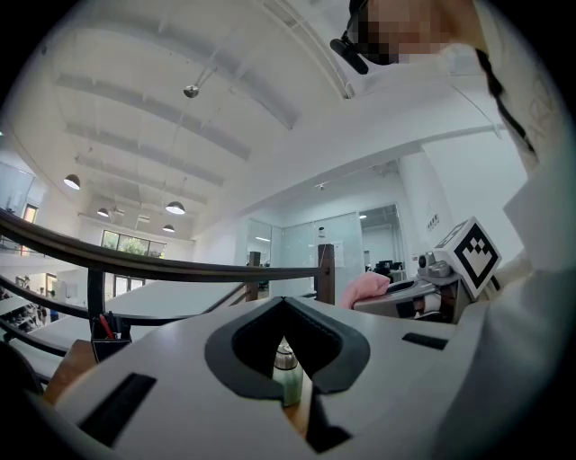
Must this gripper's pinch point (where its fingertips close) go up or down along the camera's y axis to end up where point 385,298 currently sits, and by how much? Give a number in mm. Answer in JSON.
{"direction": "down", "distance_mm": 31}

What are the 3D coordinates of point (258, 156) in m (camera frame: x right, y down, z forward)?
(-0.707, -1.833, 3.078)

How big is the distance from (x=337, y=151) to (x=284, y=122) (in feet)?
4.937

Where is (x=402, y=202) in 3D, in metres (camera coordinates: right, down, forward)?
(2.788, -0.691, 2.696)

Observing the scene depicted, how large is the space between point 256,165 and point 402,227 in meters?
3.732

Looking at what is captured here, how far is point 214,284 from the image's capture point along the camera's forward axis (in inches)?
78.52

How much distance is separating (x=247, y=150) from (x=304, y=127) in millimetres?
1817

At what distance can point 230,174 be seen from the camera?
4168mm

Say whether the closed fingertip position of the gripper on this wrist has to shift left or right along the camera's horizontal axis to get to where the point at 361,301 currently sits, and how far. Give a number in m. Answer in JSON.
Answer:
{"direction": "right", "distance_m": 0.091}

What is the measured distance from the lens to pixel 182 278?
1.511ft

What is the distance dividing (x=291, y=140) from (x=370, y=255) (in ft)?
12.546

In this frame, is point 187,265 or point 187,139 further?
point 187,139

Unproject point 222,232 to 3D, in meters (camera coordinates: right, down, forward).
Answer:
(-2.112, 0.040, 4.207)

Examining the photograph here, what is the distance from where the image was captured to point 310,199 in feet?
14.661

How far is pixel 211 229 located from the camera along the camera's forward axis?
4919 mm

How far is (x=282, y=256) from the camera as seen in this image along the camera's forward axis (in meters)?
4.776

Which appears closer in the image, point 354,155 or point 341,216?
point 354,155

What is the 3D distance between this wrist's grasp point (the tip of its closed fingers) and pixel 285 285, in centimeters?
434.3

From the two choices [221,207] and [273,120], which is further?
[221,207]

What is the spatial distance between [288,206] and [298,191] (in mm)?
2844

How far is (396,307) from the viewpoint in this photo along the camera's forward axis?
0.388 feet

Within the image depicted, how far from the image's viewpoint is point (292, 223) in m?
4.743

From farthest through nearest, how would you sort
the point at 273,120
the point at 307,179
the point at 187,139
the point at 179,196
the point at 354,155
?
the point at 179,196, the point at 187,139, the point at 273,120, the point at 307,179, the point at 354,155

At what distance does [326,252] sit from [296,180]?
1169 millimetres

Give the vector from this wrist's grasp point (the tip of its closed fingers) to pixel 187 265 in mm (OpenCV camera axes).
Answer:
(-420, 90, 372)

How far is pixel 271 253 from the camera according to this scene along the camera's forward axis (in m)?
4.598

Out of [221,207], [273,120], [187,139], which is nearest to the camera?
[273,120]
